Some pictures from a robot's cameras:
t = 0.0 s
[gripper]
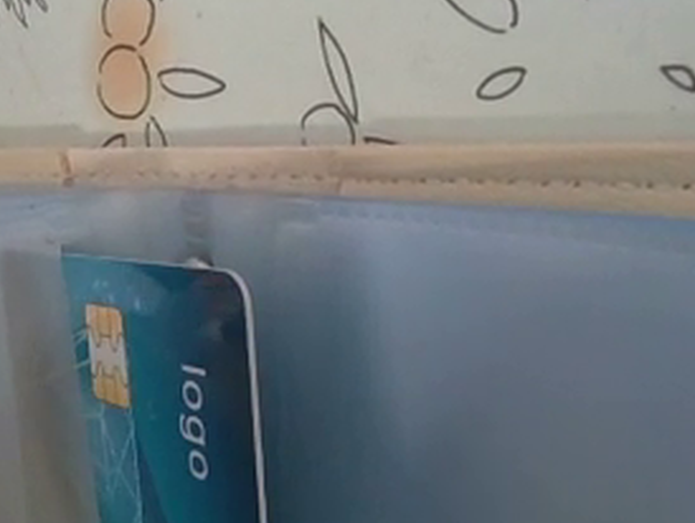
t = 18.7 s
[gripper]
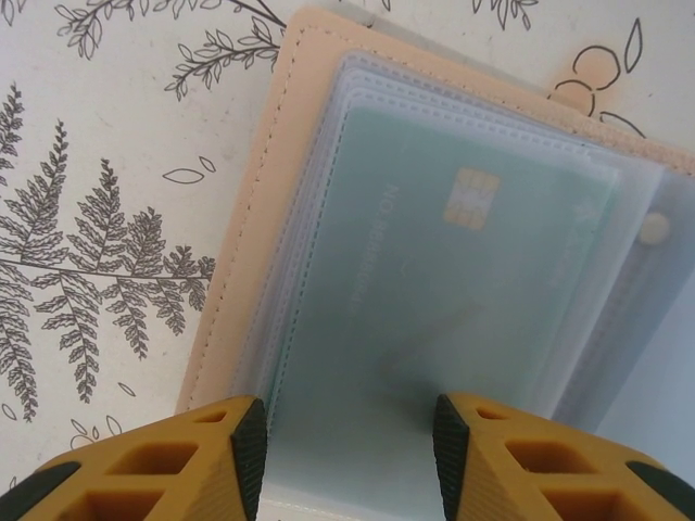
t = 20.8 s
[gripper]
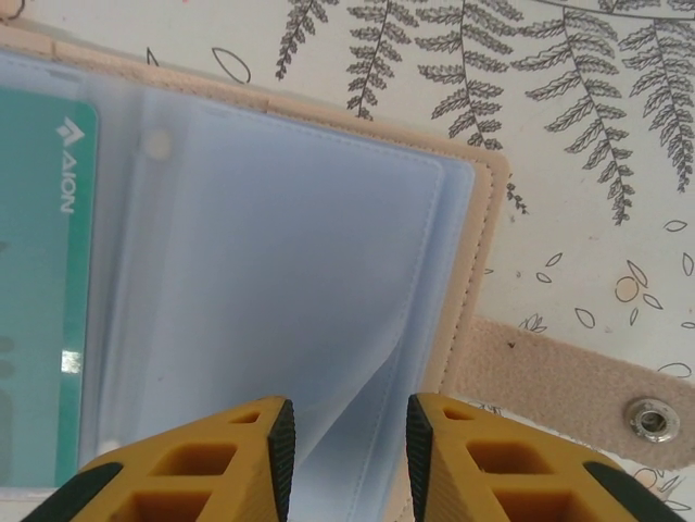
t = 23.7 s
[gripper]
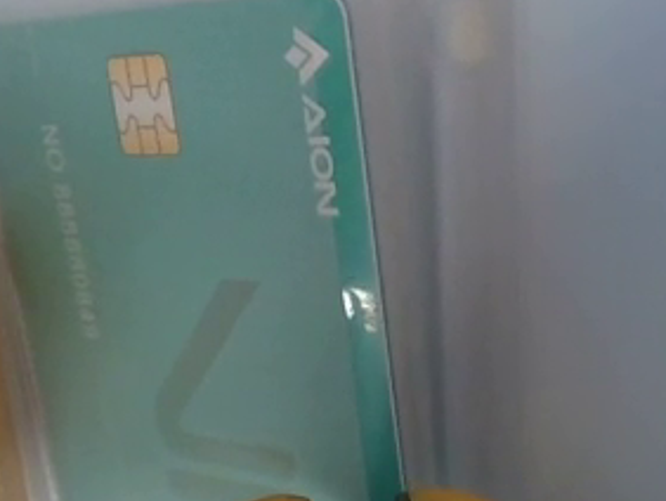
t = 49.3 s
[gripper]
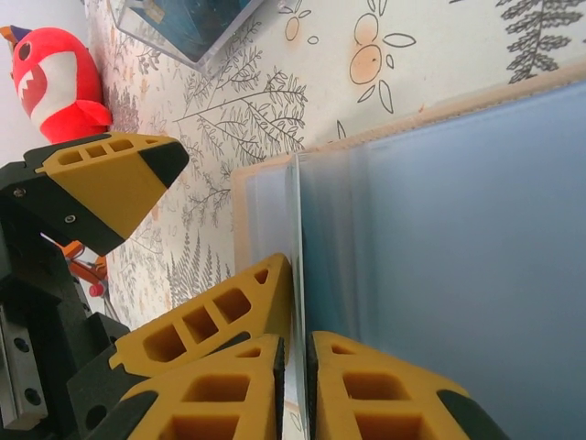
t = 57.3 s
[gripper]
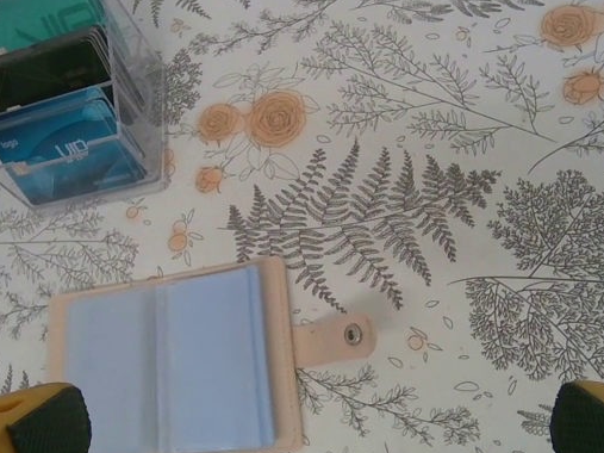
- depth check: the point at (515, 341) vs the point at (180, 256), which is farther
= point at (180, 256)
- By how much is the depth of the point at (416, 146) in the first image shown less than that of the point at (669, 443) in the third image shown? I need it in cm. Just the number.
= 2.8
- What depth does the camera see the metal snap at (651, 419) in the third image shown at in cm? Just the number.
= 12.4
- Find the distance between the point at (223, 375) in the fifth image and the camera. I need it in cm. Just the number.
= 7.0
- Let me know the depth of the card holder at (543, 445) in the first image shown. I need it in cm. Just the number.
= 9.0
